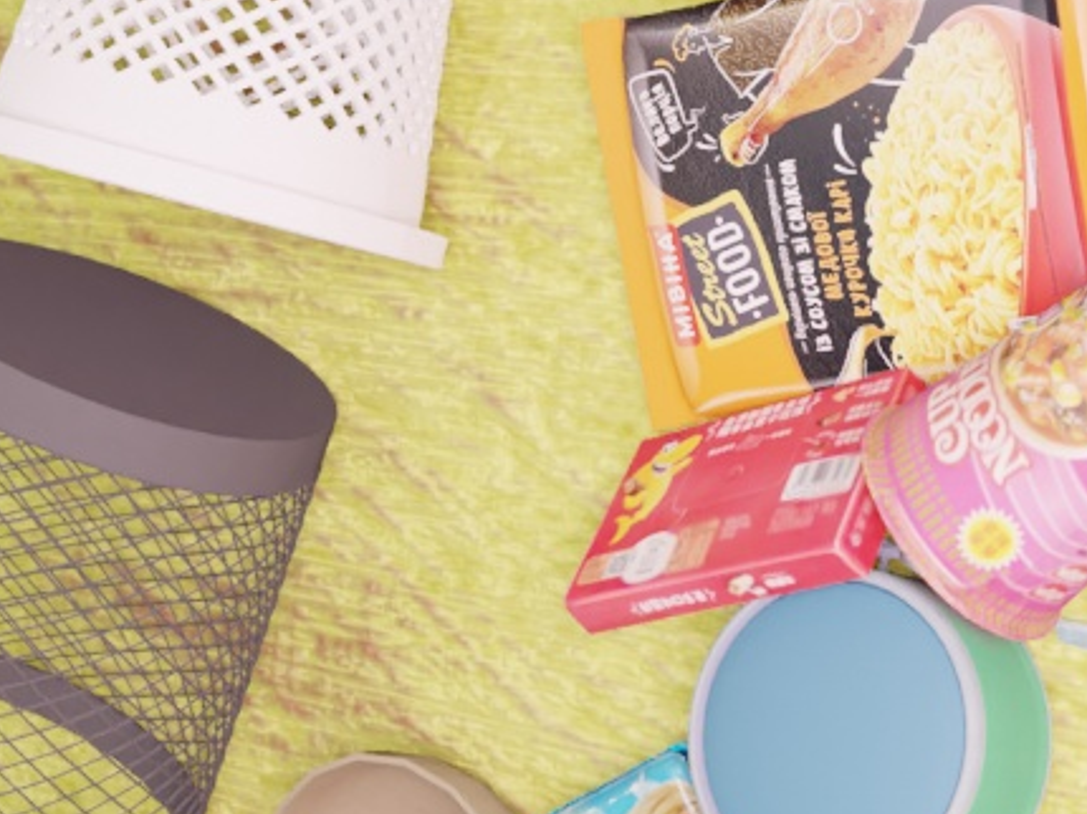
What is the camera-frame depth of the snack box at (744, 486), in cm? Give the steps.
Edge pixels: (573, 618), (921, 380)
Actual size across the line of sight ≈ 15.5 cm
Size in pixels = √((921 - 573)² + (618 - 380)²) = 422 px
Focal length ≈ 2320 px
Depth = focal length × actual size / size in pixels = 2320 × 15.5 / 422 = 85.2 cm
